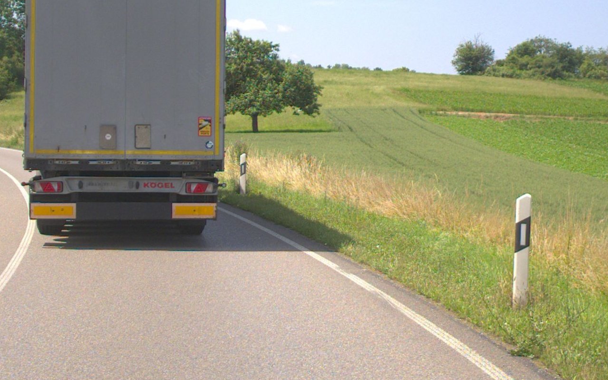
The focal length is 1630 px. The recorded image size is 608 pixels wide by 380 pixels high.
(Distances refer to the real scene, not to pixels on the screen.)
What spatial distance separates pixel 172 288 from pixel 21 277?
6.06ft

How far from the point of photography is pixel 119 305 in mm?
14376

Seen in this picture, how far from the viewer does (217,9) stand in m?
20.2

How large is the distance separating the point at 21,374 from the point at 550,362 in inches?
139

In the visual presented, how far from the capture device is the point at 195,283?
16.4 meters

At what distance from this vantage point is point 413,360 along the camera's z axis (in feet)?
36.2

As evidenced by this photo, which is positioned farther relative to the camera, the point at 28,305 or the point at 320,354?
the point at 28,305

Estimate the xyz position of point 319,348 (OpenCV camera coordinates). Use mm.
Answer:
(108, 1116, 11587)

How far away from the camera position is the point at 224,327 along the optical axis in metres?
12.8

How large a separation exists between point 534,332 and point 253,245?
950 cm

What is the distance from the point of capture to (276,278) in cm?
1706

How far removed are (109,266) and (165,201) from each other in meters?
2.70

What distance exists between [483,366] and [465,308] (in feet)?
10.3

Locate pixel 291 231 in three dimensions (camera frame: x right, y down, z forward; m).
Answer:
(-0.19, 0.62, 24.70)

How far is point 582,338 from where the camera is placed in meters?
11.9

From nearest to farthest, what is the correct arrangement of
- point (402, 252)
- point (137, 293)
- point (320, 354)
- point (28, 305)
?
point (320, 354) < point (28, 305) < point (137, 293) < point (402, 252)

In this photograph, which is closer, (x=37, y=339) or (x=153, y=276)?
(x=37, y=339)

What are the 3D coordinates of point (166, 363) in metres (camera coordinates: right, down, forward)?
(-0.91, 1.14, 10.80)

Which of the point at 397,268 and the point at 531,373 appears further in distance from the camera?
the point at 397,268

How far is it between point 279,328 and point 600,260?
6.17 m

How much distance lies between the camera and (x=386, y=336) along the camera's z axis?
12.2 metres

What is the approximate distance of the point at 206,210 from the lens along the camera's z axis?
20357mm

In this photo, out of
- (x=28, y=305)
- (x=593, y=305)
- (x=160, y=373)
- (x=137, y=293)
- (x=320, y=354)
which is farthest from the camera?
(x=137, y=293)
